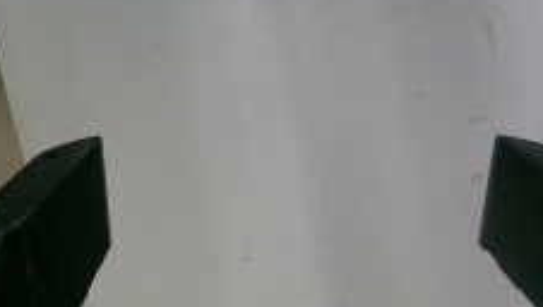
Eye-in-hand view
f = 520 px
Determine whether the surface at <15, 301> or the surface at <383, 140> is closer to the camera.
[A] the surface at <15, 301>
[B] the surface at <383, 140>
=> [A]
Say the depth of the surface at <246, 205>.
[A] 10in
[B] 4in
[C] 6in
=> [A]
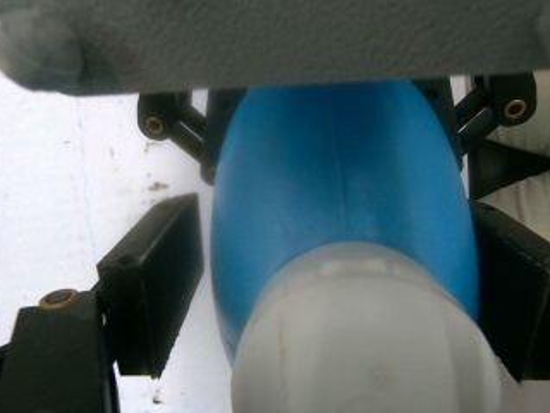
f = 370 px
Determine whether the surface at <188, 348> or the surface at <93, 331> is closer to the camera.
[A] the surface at <188, 348>
[B] the surface at <93, 331>
=> [B]
Say the depth of the surface at <69, 234>.
[A] 12in
[B] 6in
=> [A]
